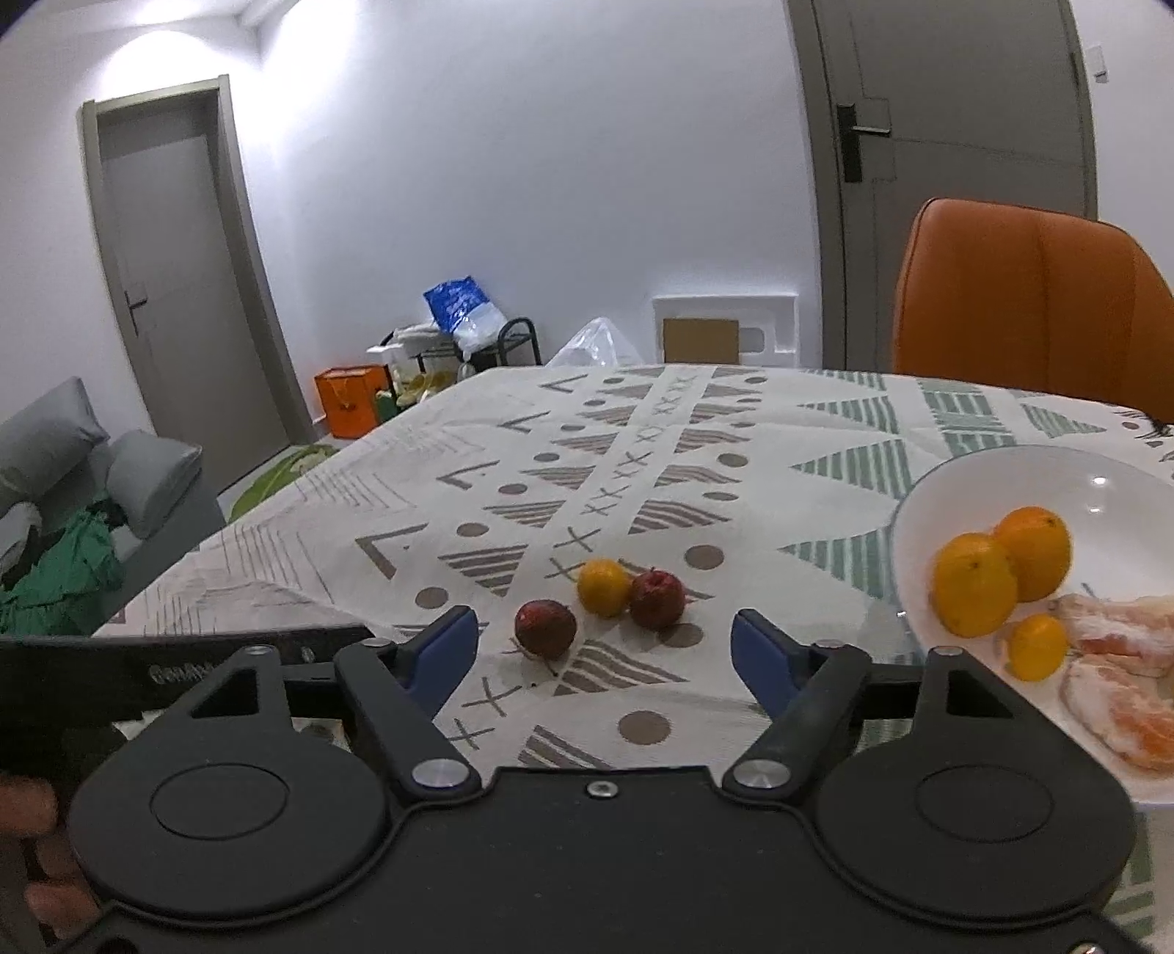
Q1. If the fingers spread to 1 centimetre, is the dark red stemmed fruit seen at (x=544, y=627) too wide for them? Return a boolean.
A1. true

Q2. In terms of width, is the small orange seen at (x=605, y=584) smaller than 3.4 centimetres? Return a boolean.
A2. true

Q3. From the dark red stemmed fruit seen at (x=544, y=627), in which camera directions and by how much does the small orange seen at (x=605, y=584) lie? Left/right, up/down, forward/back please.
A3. 2.4 centimetres to the right; 1.4 centimetres up; 2.1 centimetres forward

